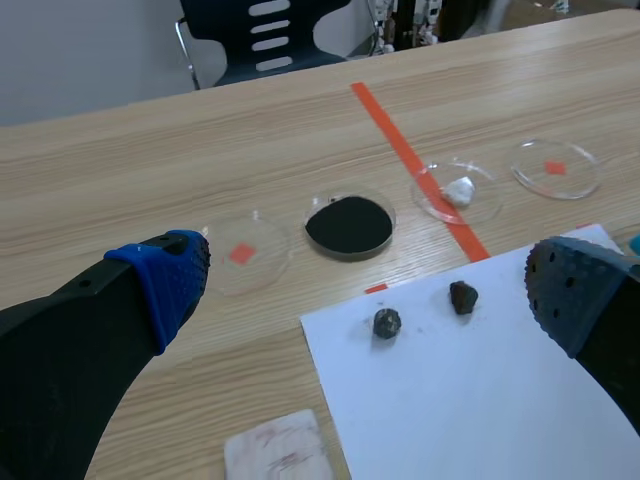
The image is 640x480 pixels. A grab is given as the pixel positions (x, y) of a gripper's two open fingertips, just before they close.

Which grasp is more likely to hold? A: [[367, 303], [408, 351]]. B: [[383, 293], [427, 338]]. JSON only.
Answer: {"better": "A", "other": "slips"}

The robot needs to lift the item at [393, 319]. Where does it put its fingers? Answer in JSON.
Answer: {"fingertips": [[360, 320], [411, 333]]}

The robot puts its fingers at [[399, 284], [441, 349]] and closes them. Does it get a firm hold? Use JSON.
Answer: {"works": false, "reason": "misses"}

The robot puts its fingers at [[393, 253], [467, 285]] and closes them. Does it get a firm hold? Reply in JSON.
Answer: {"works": false, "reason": "slips"}

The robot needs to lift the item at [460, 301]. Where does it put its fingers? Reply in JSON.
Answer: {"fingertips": [[421, 282], [502, 317]]}

